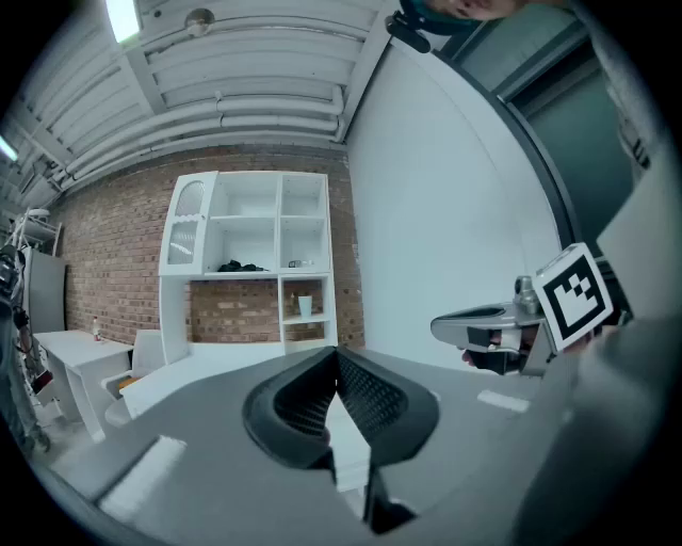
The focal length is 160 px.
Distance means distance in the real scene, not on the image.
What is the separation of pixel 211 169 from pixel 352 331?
6.053 feet

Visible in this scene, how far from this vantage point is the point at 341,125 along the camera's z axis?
1.117m

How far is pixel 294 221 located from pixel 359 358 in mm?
951

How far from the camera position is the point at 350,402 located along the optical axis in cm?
8.9

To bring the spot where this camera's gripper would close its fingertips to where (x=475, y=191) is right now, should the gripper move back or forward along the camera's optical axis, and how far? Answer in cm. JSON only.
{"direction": "forward", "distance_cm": 34.2}

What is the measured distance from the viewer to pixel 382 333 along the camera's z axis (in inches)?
40.70

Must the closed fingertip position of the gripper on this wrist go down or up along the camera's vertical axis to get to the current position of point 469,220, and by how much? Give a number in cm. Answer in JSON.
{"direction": "up", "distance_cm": 24.6}

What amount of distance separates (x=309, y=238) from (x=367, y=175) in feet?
2.222

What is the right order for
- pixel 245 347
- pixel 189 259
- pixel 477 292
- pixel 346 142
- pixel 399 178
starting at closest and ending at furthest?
1. pixel 477 292
2. pixel 189 259
3. pixel 399 178
4. pixel 245 347
5. pixel 346 142

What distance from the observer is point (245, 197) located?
1049 millimetres

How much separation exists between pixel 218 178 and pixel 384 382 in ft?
4.077

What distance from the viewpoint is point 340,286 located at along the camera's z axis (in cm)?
123.8

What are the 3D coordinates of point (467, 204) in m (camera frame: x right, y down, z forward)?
(0.503, -0.256, 0.493)

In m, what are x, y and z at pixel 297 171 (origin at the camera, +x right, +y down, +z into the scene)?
(-0.343, -0.888, 1.280)

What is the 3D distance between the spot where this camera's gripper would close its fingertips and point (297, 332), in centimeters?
109.9

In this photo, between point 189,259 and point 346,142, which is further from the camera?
point 346,142

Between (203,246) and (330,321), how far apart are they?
809mm

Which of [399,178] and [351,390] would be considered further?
[399,178]

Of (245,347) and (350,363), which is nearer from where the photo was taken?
(350,363)

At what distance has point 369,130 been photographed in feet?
3.472

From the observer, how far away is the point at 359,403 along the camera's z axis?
7.9 cm

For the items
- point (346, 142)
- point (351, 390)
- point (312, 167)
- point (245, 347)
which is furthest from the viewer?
point (346, 142)

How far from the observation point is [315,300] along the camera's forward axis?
116.2cm

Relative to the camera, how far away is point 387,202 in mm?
958

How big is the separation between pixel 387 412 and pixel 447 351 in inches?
29.58

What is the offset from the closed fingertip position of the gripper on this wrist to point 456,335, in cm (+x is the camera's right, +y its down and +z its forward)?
(12.8, 2.0, 4.0)

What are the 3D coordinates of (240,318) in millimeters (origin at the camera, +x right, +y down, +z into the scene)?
(-671, 333, 1003)
